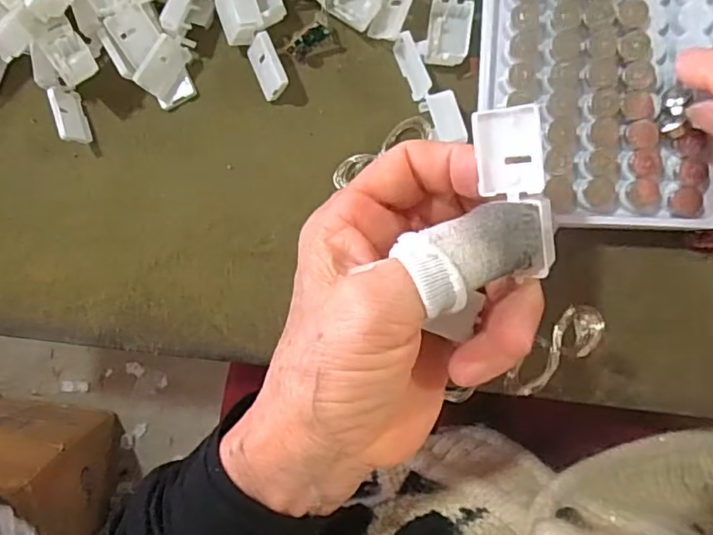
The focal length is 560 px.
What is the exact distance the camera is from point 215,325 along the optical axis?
278 mm

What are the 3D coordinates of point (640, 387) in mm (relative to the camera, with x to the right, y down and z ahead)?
(123, 53, 269)

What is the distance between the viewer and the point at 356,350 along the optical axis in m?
0.168

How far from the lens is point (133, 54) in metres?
0.256

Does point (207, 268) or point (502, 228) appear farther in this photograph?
point (207, 268)

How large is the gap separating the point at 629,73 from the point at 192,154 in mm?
195

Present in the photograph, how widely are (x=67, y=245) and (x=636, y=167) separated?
270 millimetres

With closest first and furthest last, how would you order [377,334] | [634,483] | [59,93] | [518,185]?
[377,334]
[518,185]
[59,93]
[634,483]

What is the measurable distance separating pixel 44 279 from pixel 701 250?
315 millimetres

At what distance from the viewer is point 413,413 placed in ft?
0.653

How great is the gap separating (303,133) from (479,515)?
20.5 cm

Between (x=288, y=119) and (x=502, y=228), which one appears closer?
(x=502, y=228)

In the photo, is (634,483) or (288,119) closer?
(288,119)

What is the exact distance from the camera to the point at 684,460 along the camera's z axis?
32.7 centimetres

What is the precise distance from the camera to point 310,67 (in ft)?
0.883

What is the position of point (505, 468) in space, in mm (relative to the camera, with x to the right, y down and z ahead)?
(75, 105, 308)

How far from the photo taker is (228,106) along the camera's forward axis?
27.3 centimetres

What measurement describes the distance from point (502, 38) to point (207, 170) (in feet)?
0.483

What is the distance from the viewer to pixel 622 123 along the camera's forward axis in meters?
0.239

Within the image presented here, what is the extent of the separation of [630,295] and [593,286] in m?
0.016

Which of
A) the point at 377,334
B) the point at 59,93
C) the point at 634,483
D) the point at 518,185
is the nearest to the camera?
the point at 377,334

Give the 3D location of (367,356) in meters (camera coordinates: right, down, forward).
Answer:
(0.002, 0.026, 0.169)

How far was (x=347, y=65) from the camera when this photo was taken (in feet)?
0.882
